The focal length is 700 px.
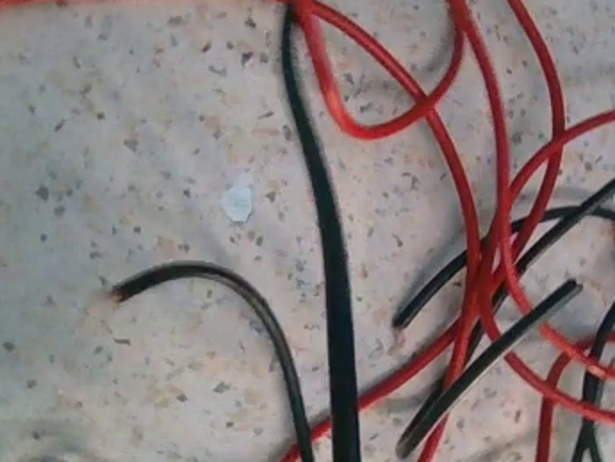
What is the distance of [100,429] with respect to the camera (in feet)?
0.46

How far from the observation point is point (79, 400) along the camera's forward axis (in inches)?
5.47

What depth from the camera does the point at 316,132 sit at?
0.529 feet

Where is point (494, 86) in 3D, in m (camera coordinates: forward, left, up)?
(0.179, -0.049, 0.037)

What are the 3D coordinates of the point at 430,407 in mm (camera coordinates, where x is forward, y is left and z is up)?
(171, -31, -44)

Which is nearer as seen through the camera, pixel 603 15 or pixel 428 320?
pixel 428 320

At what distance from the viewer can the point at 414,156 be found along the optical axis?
0.17m

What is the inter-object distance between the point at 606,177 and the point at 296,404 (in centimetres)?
11.8

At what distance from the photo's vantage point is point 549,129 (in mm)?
194

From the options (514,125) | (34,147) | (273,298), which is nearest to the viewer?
(34,147)

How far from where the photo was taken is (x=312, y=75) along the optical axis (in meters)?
0.16

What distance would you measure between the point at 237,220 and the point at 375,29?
58mm

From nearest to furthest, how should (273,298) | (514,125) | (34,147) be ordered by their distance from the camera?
1. (34,147)
2. (273,298)
3. (514,125)

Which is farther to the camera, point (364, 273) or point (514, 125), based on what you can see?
point (514, 125)

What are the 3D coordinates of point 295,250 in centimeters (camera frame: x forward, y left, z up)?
(16.0, 0.3, -0.5)

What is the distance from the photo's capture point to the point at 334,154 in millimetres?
164

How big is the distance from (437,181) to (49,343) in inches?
3.90

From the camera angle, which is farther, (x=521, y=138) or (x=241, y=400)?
(x=521, y=138)

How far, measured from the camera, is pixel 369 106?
16.8cm

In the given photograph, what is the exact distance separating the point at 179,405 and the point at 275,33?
84 millimetres

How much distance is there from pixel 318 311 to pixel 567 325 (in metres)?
0.08

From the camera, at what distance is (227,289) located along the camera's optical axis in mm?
153

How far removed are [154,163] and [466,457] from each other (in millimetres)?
111
